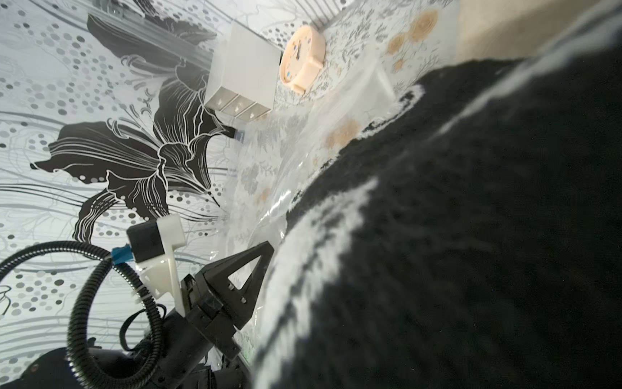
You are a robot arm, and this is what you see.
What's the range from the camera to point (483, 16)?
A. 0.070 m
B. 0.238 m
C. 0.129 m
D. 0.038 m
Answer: B.
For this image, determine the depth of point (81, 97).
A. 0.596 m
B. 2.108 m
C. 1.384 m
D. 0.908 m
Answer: A.
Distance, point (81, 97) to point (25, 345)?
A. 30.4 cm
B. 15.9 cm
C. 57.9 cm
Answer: C.
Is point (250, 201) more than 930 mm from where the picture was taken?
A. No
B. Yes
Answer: A.
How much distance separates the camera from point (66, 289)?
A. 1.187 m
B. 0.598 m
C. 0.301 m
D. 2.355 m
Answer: B.
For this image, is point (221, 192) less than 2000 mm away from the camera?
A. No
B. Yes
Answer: B.
